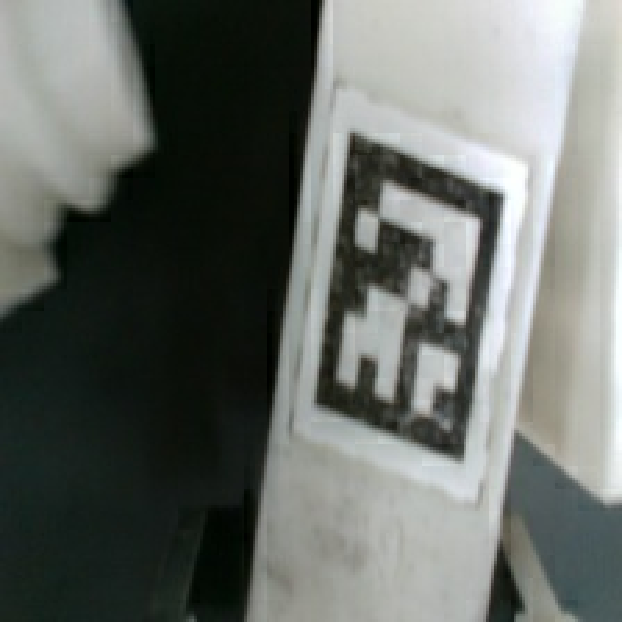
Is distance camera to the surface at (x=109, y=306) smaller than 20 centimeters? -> yes
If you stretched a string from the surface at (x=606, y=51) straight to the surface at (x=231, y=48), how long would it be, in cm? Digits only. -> 7
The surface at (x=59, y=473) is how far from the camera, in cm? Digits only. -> 9
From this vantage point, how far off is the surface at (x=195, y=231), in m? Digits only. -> 0.09
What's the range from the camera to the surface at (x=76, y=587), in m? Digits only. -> 0.09
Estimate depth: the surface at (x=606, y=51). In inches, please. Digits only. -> 3
